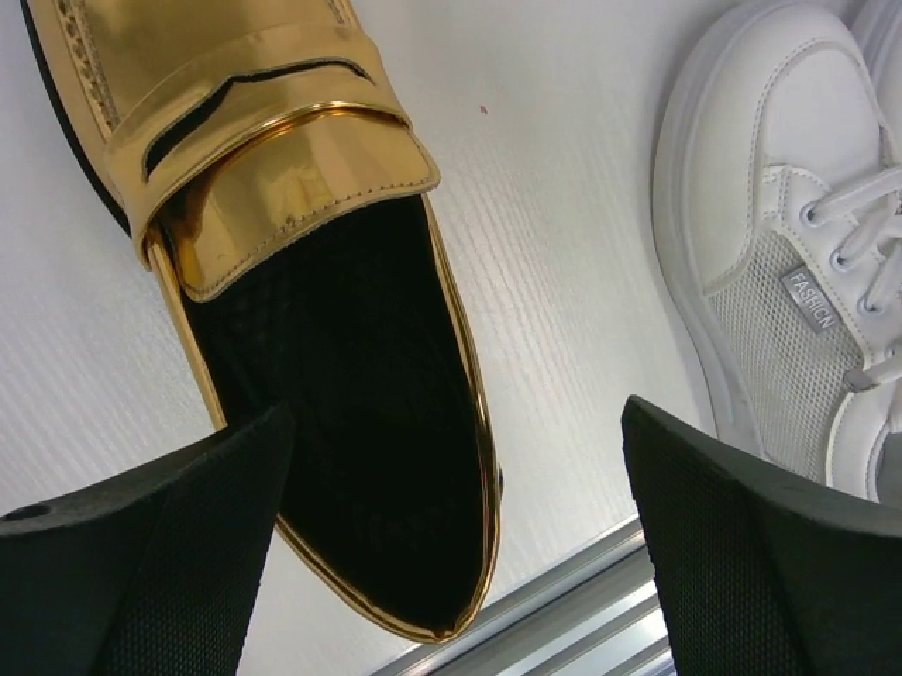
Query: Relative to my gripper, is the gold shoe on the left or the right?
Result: Left
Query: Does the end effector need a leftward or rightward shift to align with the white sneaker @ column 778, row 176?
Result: Right
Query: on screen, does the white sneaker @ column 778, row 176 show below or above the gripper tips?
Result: Above
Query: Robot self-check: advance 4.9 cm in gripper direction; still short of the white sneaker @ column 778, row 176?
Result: Yes
